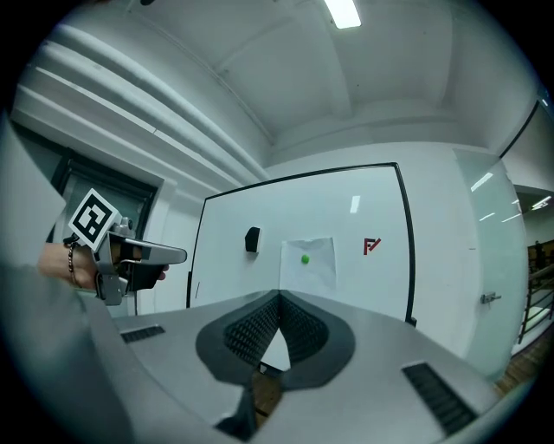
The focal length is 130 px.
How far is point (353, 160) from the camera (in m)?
1.276
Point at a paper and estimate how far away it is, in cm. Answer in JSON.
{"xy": [316, 277], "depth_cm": 45.3}
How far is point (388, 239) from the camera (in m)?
0.376
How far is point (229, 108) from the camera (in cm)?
132.7
